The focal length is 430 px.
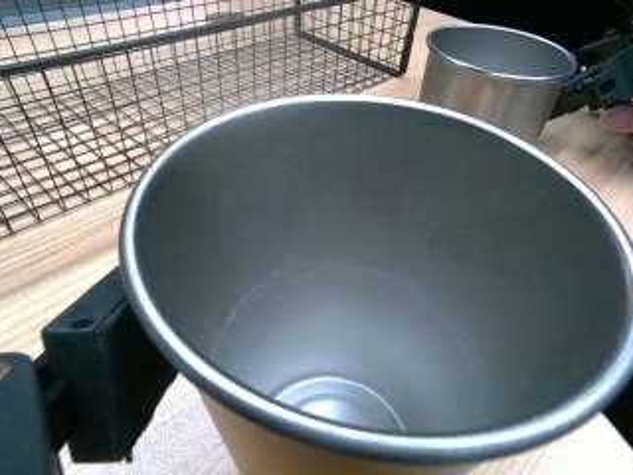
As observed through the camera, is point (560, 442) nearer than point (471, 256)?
No

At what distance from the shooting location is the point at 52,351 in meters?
0.062

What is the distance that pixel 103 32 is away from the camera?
432 millimetres

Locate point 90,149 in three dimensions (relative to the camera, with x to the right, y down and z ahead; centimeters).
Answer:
(-14.6, -5.7, 27.7)

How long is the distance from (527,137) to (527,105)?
22mm

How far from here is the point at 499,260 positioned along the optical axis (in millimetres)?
93

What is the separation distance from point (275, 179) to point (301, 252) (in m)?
0.027

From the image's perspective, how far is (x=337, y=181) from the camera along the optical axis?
0.103 meters

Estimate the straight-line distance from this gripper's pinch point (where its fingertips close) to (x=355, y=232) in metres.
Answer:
0.009

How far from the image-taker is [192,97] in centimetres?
33.8

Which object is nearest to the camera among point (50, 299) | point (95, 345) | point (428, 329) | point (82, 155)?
point (95, 345)

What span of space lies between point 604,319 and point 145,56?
426 millimetres

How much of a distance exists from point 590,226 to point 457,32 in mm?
219

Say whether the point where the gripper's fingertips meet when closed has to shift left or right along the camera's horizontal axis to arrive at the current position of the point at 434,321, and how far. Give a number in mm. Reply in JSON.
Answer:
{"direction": "right", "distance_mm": 22}

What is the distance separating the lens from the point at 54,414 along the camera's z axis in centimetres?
6.1

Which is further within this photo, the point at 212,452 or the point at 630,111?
the point at 630,111

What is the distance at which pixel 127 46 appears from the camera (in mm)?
205

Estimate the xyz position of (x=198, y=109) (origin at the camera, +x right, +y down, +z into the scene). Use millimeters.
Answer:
(-89, -96, 325)

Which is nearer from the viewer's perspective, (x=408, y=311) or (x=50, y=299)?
(x=408, y=311)

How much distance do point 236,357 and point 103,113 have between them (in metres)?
0.266

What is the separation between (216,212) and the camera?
0.288ft

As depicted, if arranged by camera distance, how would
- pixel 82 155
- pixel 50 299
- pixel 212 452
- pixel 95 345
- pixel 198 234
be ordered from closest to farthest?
pixel 95 345
pixel 198 234
pixel 212 452
pixel 50 299
pixel 82 155

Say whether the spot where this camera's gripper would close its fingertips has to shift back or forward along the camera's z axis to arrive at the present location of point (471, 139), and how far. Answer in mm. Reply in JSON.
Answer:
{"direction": "back", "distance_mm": 24}

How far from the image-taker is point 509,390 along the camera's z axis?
85mm

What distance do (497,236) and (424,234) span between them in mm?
19

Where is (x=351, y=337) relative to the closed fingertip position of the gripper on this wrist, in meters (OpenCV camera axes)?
(0.001, 0.027, 0.035)

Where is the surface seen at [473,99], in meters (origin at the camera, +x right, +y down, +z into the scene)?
(0.078, -0.069, 0.212)
